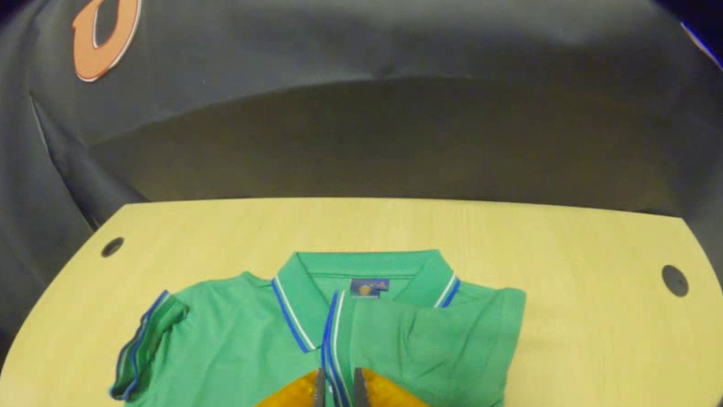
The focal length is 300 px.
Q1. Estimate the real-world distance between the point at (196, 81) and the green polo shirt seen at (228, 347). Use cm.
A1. The segment joining the point at (196, 81) and the green polo shirt seen at (228, 347) has a length of 35.3 cm.

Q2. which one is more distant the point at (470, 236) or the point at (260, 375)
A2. Between the point at (470, 236) and the point at (260, 375), the more distant from the lens is the point at (470, 236).

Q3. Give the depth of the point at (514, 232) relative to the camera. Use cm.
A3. Measured from the camera, the point at (514, 232) is 31.2 cm away.

